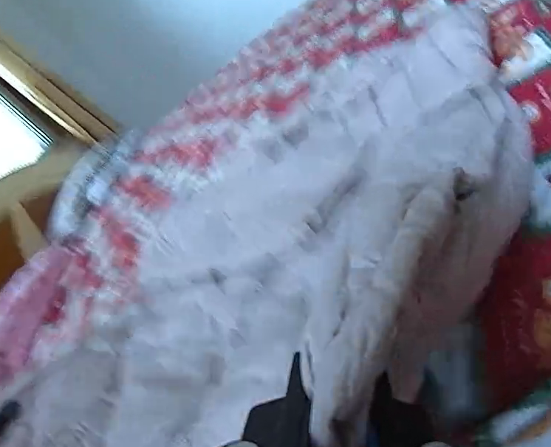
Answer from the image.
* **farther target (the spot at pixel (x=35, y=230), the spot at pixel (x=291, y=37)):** the spot at pixel (x=35, y=230)
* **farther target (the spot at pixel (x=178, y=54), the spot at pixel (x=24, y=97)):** the spot at pixel (x=178, y=54)
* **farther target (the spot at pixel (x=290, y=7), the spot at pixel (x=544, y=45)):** the spot at pixel (x=290, y=7)
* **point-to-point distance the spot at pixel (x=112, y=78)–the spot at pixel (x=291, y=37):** 1.94 m
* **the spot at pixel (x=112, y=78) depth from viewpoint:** 2.65 m
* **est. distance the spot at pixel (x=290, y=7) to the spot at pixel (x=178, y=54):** 0.72 m
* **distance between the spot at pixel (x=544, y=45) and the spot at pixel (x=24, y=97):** 2.57 m
